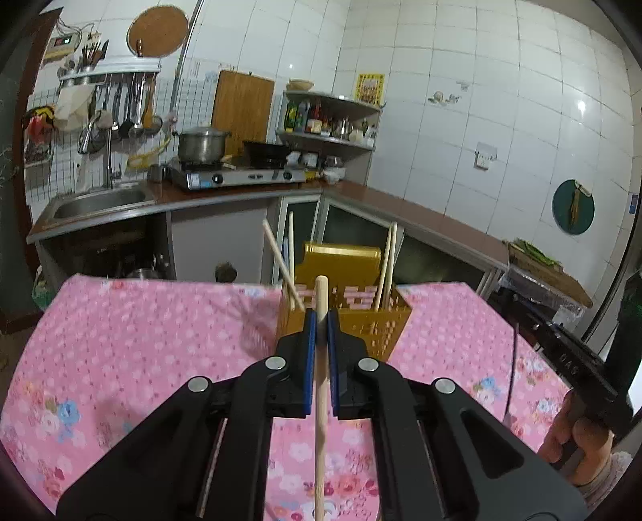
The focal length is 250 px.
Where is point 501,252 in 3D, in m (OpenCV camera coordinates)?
(0.939, -0.015, 1.043)

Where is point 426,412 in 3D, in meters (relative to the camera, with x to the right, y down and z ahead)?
(0.031, 0.046, 0.057)

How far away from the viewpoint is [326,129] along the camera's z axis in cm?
165.7

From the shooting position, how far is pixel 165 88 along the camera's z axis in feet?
3.037

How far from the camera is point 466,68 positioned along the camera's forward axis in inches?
43.42

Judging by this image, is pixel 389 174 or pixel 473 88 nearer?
pixel 473 88

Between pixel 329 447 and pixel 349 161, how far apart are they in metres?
1.974

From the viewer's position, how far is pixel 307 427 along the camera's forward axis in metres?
0.241

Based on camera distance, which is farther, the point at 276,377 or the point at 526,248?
the point at 526,248

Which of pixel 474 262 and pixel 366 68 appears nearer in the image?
pixel 474 262

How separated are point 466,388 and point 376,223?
41.01 inches

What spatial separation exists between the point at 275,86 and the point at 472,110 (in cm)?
137.7

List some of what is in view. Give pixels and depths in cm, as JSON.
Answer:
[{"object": "pink floral worktop", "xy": [121, 345], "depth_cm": 25.7}]

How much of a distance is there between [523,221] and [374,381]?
1.700 metres

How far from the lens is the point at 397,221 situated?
1186 mm

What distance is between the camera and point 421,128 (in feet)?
4.847

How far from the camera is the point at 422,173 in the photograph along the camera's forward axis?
1.573 metres

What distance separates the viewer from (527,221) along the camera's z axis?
1154 millimetres
